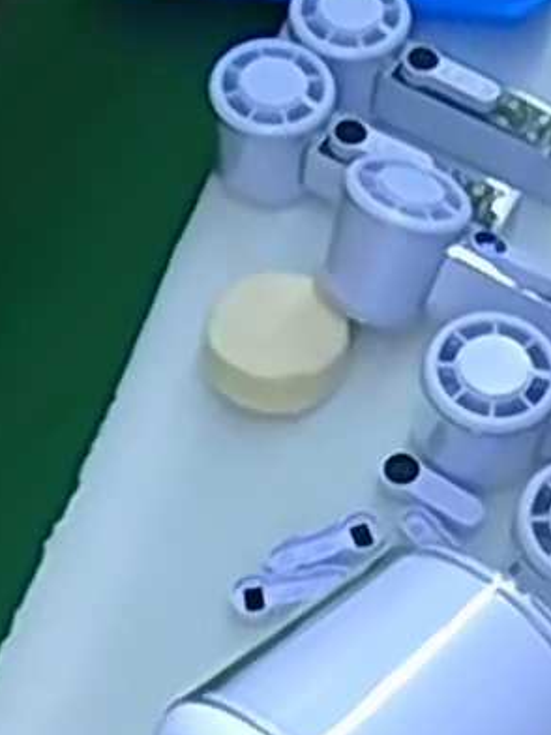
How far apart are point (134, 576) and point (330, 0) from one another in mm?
299

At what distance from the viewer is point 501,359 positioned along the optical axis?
59.2cm

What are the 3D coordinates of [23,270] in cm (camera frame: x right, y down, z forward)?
(-11.9, -4.5, 70.1)

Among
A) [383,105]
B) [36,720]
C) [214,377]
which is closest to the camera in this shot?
[36,720]

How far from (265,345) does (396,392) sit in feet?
0.204

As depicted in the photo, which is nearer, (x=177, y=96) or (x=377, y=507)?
(x=377, y=507)

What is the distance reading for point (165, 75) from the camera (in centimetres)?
75.7

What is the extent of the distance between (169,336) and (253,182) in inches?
3.62

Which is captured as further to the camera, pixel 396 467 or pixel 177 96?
pixel 177 96

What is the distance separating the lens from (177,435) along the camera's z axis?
64.9cm

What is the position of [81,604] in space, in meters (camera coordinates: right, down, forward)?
(-0.081, 0.099, 0.606)

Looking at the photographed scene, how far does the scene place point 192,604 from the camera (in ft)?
1.971

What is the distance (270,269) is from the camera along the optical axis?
68.8 centimetres

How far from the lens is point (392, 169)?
641mm

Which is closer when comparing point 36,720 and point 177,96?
point 36,720

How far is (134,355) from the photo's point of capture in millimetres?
681

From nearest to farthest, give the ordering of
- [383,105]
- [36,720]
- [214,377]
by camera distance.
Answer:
[36,720], [214,377], [383,105]

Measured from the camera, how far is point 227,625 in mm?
594

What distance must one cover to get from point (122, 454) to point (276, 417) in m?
0.070

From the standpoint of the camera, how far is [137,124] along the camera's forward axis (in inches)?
29.18

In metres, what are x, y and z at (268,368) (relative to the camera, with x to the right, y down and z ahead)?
(-0.003, 0.001, 0.634)

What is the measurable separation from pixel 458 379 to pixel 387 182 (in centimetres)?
9.8

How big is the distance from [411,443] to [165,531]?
0.113 metres
